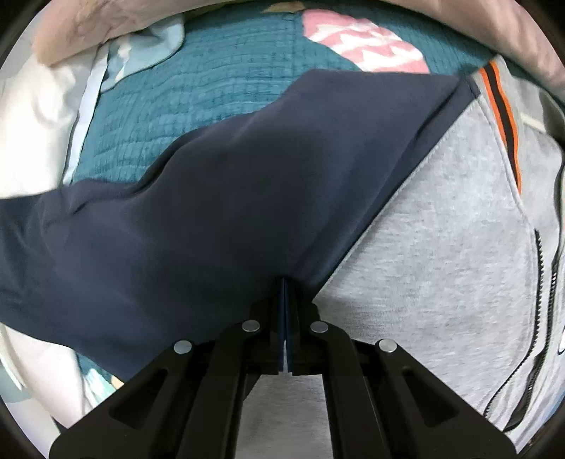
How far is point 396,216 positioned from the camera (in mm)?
114

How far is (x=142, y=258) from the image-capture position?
12.7 centimetres

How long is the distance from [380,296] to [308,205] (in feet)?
0.221

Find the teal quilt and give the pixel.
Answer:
(212, 88)

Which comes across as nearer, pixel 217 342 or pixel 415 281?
pixel 217 342

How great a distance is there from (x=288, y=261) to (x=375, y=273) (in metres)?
0.051

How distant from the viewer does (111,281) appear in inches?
5.13

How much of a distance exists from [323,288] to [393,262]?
0.144 ft

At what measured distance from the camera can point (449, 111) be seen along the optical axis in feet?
0.325

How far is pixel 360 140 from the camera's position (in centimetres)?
10.4

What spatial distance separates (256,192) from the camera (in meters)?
0.115

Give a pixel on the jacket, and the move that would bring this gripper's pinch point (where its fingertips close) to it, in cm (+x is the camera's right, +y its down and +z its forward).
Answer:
[212,212], offset (-4.0, -4.7, -0.9)

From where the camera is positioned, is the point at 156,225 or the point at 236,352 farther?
the point at 156,225

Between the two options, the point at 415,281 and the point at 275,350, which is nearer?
the point at 275,350

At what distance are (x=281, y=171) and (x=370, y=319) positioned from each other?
3.89 inches

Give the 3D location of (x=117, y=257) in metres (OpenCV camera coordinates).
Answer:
(-0.125, 0.020, 0.131)

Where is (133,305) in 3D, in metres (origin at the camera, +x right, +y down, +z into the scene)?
(-0.110, 0.056, 0.128)

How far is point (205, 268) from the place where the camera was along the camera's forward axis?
0.122m

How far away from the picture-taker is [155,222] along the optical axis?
12.6 centimetres
